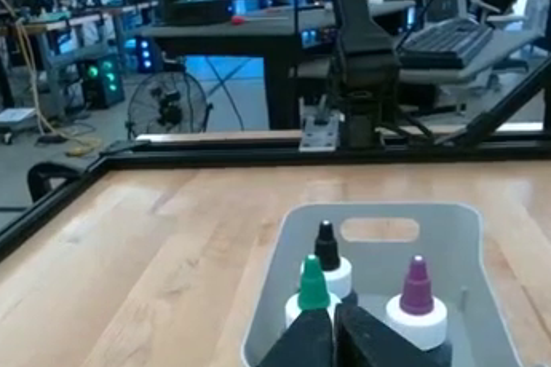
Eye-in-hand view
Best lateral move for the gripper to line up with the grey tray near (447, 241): right.
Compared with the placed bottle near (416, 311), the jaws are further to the left in the image.
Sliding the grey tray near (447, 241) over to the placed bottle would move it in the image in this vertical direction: down.
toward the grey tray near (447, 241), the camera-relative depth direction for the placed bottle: farther
